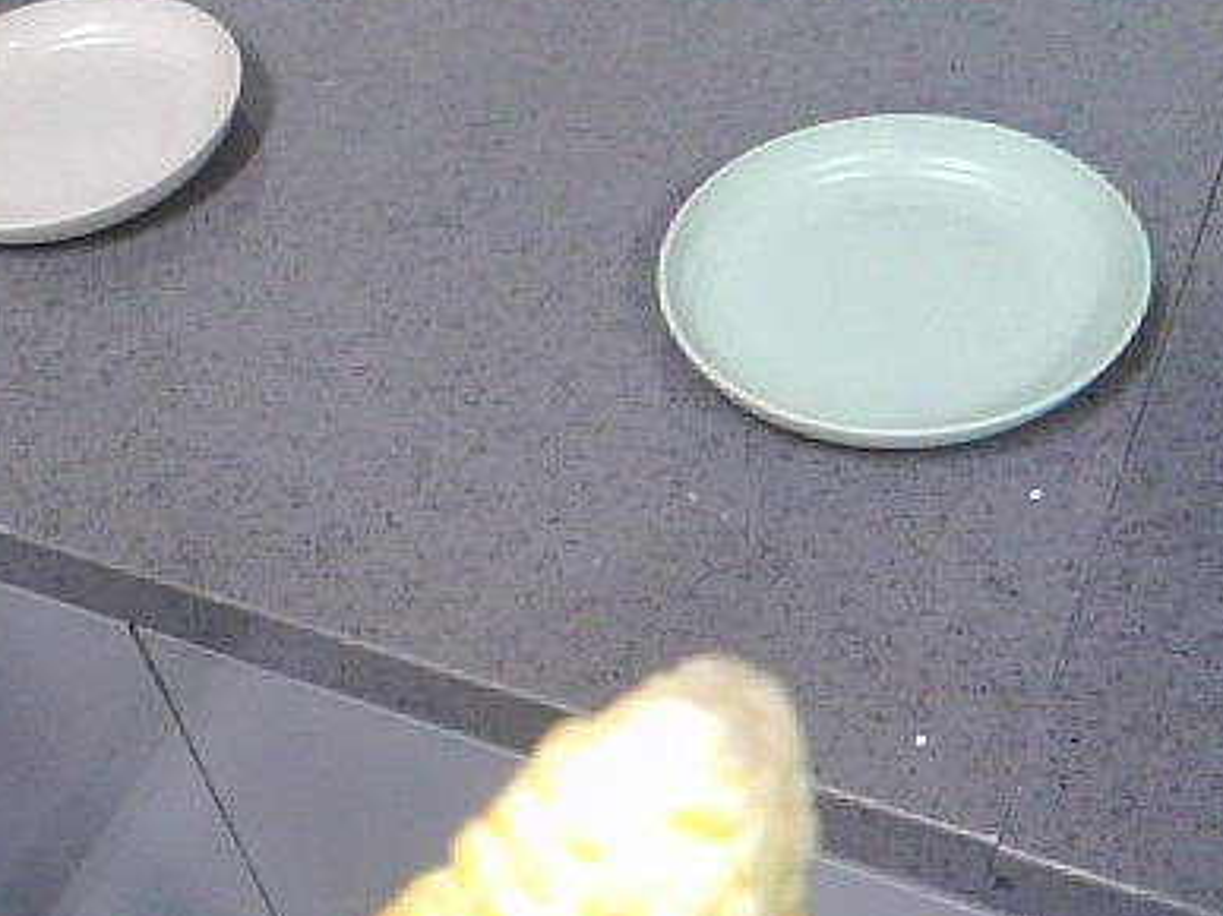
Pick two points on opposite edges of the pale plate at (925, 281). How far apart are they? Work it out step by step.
Physical size ≈ 19.3 cm
Edge pixels: (662, 281), (1148, 281)
Size in pixels = 1148 - 662 = 486 px
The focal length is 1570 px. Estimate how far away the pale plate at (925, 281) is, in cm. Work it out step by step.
Distance from the camera = focal length · physical size / size in pixels = 1570 · 19.3 / 486 = 62.3 cm
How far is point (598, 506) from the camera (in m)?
0.634
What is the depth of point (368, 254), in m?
0.746
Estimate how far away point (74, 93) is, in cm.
85.4
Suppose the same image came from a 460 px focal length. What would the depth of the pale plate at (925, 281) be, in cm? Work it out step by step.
Distance from the camera = focal length · physical size / size in pixels = 460 · 19.3 / 486 = 18.3 cm
